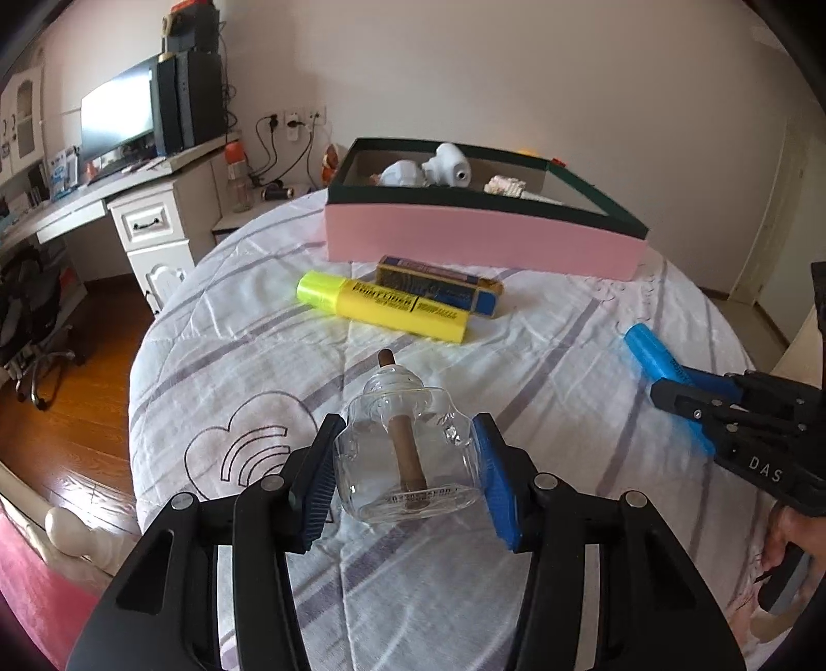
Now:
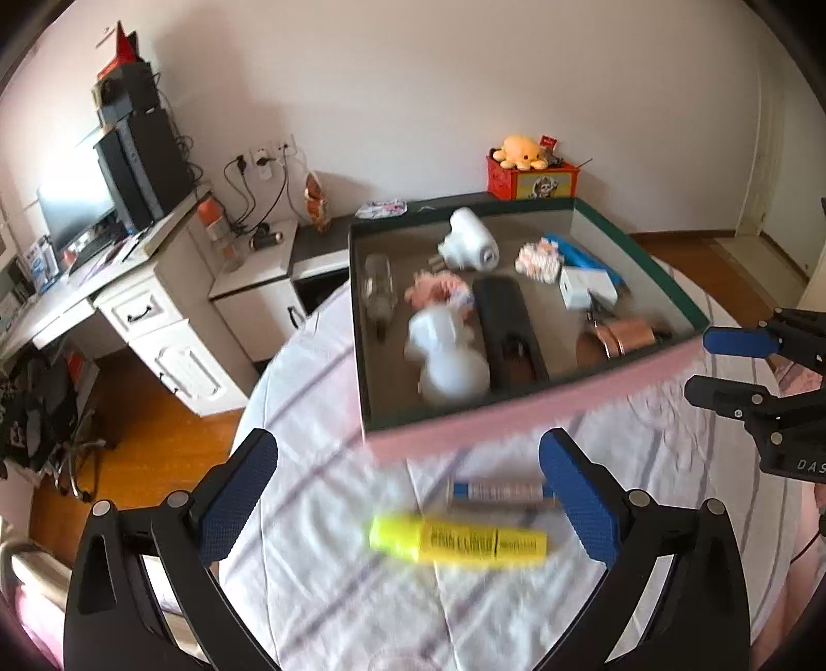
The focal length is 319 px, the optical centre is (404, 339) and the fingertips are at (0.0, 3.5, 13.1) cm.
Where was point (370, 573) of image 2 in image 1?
[285, 319]
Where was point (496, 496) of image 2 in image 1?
[423, 270]
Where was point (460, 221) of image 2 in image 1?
[443, 148]
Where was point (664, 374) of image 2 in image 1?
[605, 270]
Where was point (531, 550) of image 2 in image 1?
[450, 319]
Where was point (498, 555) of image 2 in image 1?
[415, 313]
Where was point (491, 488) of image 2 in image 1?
[420, 265]
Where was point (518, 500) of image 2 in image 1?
[443, 276]
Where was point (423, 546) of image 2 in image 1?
[342, 293]
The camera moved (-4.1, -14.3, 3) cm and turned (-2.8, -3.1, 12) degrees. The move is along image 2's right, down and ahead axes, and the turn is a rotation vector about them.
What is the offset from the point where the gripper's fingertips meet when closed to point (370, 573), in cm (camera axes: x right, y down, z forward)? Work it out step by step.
In image 1: (285, 319)
Lens distortion: too large to triangulate
Depth ≈ 14.8 cm
Right of the camera ≈ -2.0 cm
Down from the camera ≈ 13.6 cm
Offset = (right, down, depth) - fingertips = (-2.0, 13.6, 14.8) - (0.0, 3.5, 13.1) = (-2.0, 10.1, 1.7) cm
Would closing now pinch that exact spot? no
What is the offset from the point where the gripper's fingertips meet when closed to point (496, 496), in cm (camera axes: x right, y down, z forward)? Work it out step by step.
In image 1: (423, 270)
Lens distortion: too large to triangulate
Depth ≈ 15.9 cm
Right of the camera ≈ 5.2 cm
Down from the camera ≈ 8.9 cm
Offset = (right, down, depth) - fingertips = (5.2, 8.9, 15.9) - (0.0, 3.5, 13.1) = (5.2, 5.4, 2.8) cm
Would closing now pinch that exact spot? no
